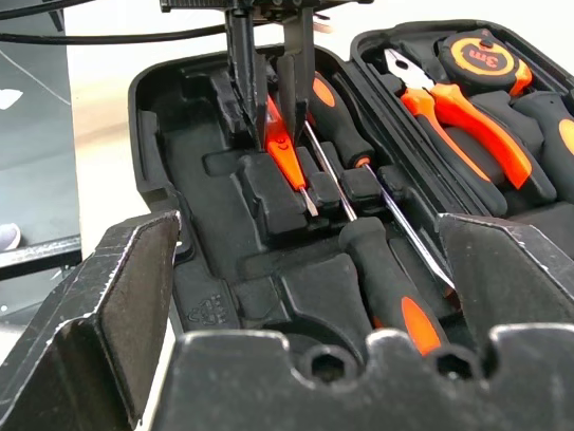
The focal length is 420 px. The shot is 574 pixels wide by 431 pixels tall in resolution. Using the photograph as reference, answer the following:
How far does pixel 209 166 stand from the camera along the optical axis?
24.9cm

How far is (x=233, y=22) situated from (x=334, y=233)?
0.409 feet

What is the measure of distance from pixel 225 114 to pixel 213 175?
0.132ft

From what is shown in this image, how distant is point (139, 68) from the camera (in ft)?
1.08

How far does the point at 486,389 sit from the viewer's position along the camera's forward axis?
4.9 centimetres

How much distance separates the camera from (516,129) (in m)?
0.26

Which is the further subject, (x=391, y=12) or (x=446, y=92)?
(x=391, y=12)

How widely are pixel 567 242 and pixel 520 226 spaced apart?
16.5cm

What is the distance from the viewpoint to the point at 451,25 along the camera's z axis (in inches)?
12.68

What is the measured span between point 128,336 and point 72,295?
0.01 m

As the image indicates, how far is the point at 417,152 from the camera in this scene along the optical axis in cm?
23.8

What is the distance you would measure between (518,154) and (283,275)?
0.514 feet

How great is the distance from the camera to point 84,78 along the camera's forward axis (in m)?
0.32

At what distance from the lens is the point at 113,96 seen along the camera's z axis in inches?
12.26

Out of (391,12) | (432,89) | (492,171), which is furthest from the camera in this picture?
(391,12)

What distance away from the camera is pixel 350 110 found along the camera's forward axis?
0.27m

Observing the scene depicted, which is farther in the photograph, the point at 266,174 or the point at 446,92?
the point at 446,92

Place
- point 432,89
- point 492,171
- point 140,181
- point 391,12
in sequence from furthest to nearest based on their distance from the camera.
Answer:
point 391,12 → point 432,89 → point 492,171 → point 140,181

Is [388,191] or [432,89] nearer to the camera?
[388,191]

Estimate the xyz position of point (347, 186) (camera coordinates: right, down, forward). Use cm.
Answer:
(3.2, -1.6, 22.3)

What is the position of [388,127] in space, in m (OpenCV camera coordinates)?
(0.060, -0.052, 0.246)

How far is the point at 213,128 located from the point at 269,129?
4.6cm

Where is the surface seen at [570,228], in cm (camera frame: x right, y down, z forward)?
(14.7, 0.7, 21.7)
